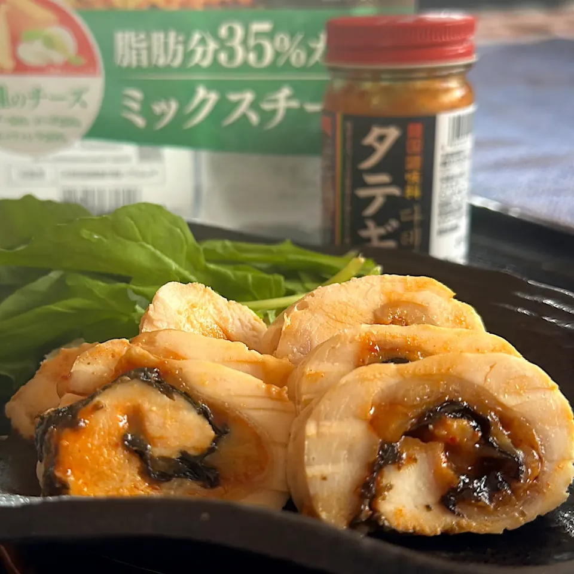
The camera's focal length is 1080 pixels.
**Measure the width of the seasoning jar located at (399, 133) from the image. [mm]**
46 millimeters

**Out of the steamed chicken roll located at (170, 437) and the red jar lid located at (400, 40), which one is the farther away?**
the red jar lid

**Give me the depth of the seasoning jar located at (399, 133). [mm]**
333 millimeters

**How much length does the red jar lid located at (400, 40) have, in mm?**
44 millimeters

